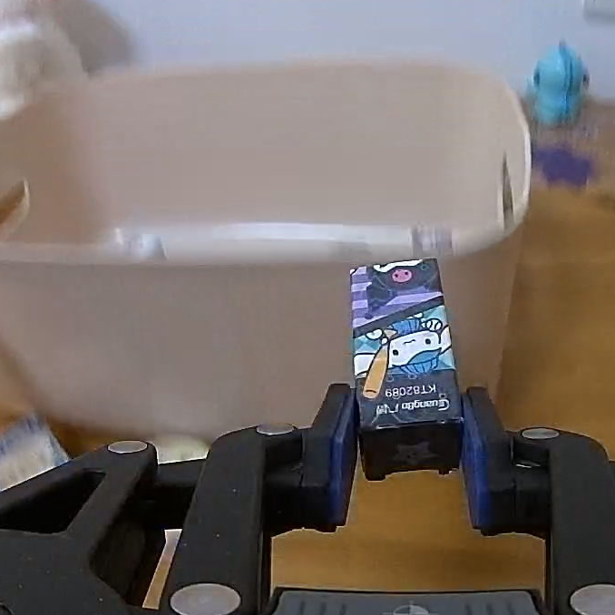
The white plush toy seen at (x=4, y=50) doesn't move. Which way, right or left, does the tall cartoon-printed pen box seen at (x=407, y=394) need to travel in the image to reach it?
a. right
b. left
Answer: b
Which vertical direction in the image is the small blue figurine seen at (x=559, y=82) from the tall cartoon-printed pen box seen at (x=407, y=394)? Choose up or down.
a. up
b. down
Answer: a
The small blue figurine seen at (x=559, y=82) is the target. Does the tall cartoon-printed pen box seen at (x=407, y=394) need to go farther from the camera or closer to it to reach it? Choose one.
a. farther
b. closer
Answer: a
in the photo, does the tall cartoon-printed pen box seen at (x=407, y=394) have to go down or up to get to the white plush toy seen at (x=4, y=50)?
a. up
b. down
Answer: a
